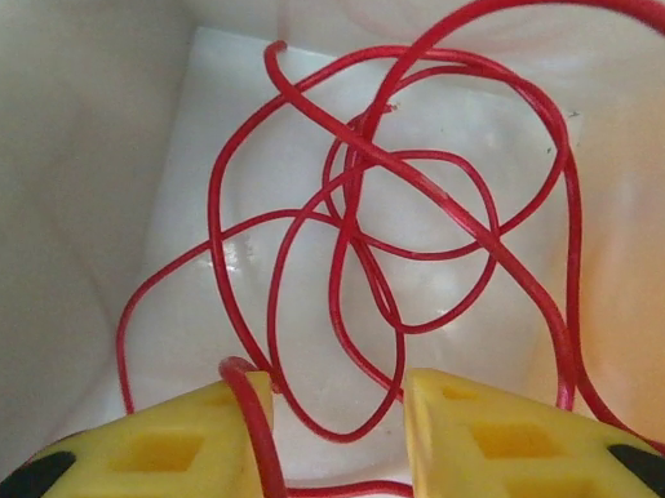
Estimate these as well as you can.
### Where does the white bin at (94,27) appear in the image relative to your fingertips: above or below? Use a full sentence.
The white bin at (94,27) appears above the fingertips in the image.

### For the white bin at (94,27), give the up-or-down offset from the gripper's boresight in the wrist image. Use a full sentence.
In the eye-in-hand camera, the up/down gap between the gripper's aim and the white bin at (94,27) is 6.4 centimeters up.

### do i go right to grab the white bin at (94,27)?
No

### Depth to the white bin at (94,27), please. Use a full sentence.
In camera coordinates, the white bin at (94,27) has a depth of 7.5 centimeters.

